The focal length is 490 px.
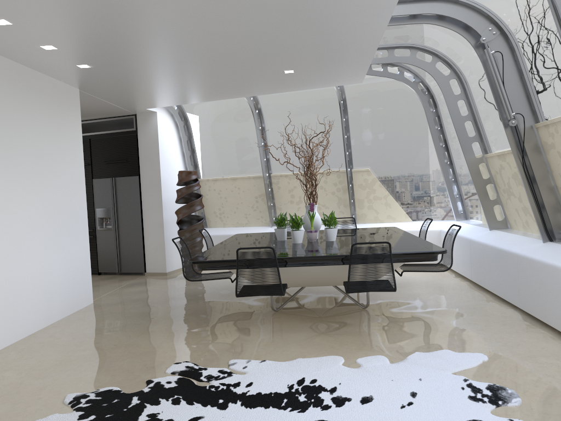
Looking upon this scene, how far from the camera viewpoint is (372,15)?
4.30 metres

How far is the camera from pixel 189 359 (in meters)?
4.12

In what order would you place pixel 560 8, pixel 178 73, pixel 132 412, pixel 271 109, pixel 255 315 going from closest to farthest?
pixel 132 412 → pixel 560 8 → pixel 255 315 → pixel 178 73 → pixel 271 109

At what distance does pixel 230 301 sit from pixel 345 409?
3462 mm

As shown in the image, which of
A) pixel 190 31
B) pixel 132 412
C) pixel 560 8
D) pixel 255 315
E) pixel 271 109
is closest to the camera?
pixel 132 412

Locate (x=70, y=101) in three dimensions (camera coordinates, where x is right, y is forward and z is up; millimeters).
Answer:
(-2720, 6289, 1415)

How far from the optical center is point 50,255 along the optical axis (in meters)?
5.65

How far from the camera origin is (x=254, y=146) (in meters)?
9.17

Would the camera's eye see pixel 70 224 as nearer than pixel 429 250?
No

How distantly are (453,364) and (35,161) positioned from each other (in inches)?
187

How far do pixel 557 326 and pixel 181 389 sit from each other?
10.6 ft

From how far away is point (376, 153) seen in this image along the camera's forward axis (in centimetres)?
855

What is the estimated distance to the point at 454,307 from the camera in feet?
17.8

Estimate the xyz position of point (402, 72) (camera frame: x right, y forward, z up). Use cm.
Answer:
(190, 754, 215)

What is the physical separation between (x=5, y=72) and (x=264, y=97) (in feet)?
14.7

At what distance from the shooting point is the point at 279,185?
362 inches

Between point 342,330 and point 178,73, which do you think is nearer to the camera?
point 342,330

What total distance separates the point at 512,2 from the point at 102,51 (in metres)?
3.96

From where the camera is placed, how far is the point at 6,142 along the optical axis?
4943 mm

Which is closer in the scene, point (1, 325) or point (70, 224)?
point (1, 325)

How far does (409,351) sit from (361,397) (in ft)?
3.35

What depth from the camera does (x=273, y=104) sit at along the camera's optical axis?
343 inches

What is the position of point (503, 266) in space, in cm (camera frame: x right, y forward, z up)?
(248, 540, -62)
